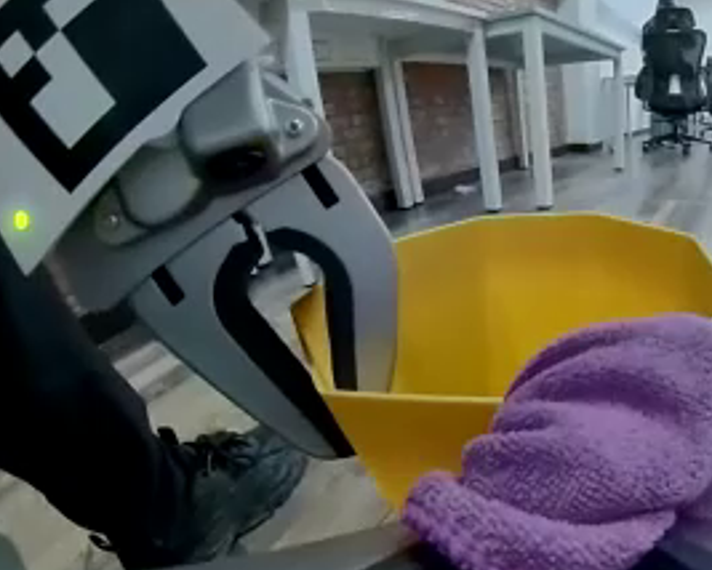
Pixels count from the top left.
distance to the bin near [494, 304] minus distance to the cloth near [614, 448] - 23.5 cm
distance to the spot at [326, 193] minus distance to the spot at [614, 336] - 7.8 cm
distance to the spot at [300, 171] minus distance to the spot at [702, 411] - 9.5 cm
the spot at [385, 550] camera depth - 7.2 cm
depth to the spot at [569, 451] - 6.3 cm
